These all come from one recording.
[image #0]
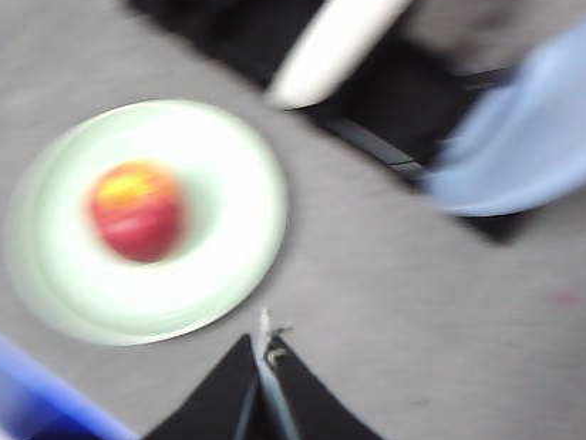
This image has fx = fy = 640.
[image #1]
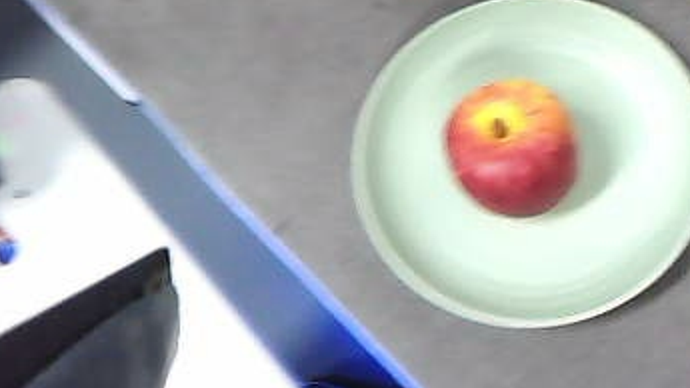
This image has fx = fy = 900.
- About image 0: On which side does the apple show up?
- left
